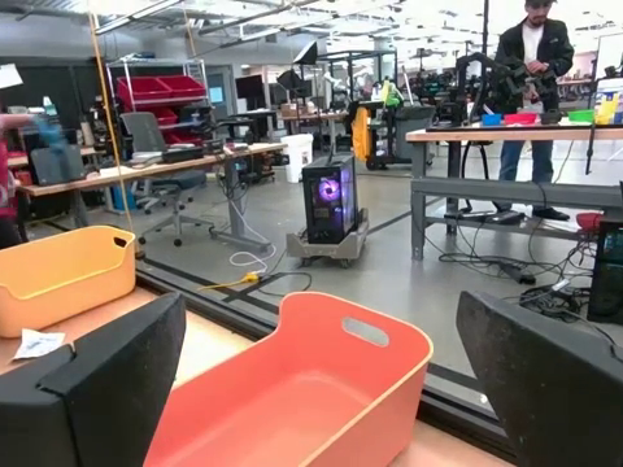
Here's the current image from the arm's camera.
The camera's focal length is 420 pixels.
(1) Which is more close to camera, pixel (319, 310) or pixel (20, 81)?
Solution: pixel (319, 310)
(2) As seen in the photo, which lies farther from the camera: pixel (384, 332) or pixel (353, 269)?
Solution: pixel (353, 269)
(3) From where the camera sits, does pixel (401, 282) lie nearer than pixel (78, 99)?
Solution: yes
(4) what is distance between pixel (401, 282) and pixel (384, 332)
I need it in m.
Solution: 2.06 m
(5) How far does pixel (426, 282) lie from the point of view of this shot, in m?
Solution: 2.33 m
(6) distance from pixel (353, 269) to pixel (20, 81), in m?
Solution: 3.20 m
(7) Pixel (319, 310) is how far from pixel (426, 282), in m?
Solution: 2.06 m
